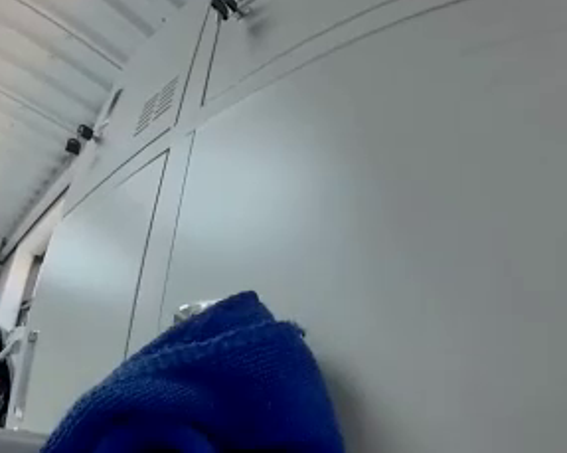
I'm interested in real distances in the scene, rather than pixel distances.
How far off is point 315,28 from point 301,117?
9.3 cm

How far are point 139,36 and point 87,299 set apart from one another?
181.6 centimetres

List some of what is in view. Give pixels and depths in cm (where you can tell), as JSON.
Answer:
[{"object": "door", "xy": [504, 260]}, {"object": "cloth", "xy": [204, 398], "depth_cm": 8.3}]

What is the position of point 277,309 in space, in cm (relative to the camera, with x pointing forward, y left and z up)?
(11.7, 0.2, -3.3)

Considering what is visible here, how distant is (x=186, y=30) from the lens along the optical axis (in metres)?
0.411

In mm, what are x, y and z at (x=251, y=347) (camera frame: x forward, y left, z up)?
(92, 9, -39)

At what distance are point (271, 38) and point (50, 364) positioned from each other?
35.3 cm

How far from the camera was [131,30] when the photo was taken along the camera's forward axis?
4.719 feet

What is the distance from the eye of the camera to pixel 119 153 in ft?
1.052

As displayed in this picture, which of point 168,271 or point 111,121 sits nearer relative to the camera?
point 168,271

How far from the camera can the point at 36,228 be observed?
8.323 feet

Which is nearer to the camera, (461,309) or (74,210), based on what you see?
(461,309)

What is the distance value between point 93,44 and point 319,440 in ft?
6.853

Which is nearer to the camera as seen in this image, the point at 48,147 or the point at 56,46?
the point at 56,46

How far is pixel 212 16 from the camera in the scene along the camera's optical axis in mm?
367

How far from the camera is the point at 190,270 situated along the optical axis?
0.156 metres

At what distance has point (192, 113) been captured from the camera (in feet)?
0.815

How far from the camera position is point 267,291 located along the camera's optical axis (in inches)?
4.87
